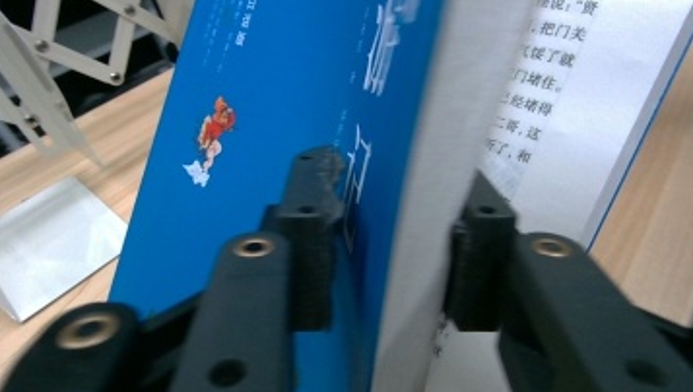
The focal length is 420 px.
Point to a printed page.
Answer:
(561, 68)

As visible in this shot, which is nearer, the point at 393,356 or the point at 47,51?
the point at 393,356

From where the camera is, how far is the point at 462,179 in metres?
0.077

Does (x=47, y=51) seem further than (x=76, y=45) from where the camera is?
No

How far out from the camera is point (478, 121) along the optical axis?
7.3cm

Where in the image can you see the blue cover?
(280, 105)

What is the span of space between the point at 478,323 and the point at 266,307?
45 mm

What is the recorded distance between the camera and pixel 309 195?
0.087m

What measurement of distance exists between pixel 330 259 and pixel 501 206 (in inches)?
1.36

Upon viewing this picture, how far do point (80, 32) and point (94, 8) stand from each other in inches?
5.30

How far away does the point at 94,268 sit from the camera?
0.277 metres

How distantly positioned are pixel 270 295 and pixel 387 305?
26 mm

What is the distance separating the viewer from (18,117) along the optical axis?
0.320m

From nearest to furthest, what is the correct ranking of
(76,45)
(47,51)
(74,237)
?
(74,237)
(47,51)
(76,45)

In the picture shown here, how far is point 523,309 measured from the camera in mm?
70

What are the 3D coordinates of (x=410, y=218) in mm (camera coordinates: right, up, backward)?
(12, -4, -77)

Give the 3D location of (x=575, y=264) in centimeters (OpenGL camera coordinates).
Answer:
(3.8, -1.1, -6.9)

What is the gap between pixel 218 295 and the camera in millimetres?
63

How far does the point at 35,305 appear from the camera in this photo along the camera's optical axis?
26.0 cm
